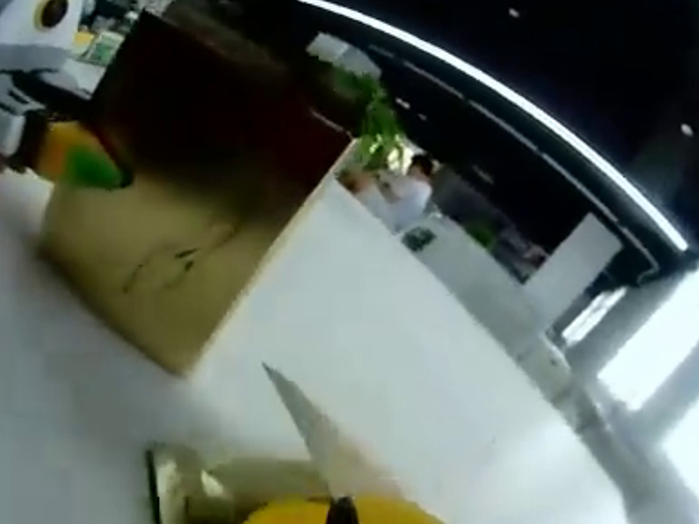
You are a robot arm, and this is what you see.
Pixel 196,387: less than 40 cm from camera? yes
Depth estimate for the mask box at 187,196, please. about 16 cm
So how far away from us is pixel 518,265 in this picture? about 504 cm
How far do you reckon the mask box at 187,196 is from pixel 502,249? about 544 cm
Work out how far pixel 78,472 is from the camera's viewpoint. about 11 cm
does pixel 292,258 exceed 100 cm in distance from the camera no
